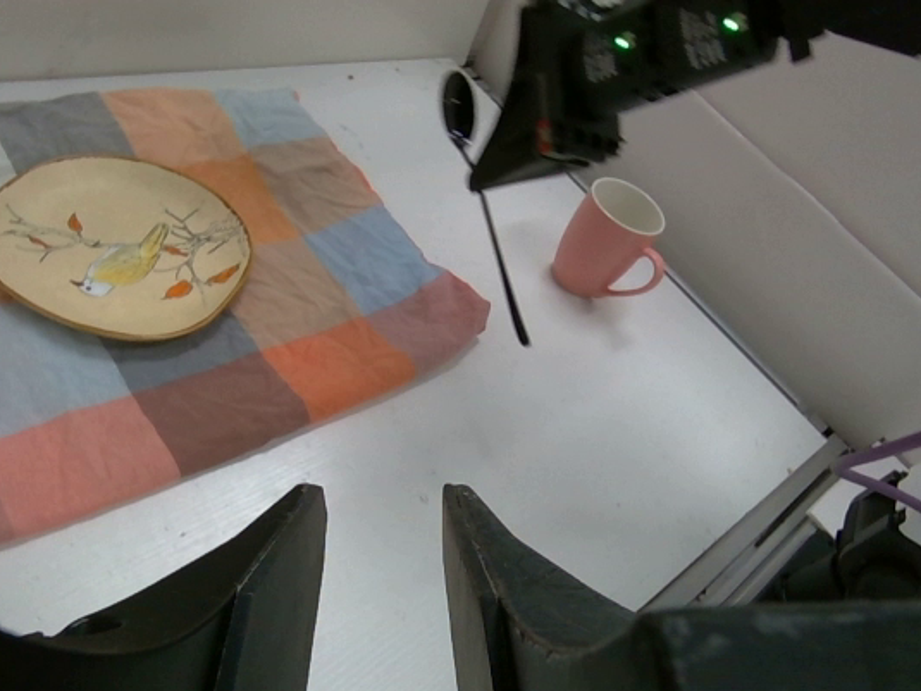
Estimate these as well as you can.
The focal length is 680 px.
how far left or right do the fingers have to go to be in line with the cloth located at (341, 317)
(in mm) 48 mm to the left
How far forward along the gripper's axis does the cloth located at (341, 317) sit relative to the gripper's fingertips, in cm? Around 35.1 cm
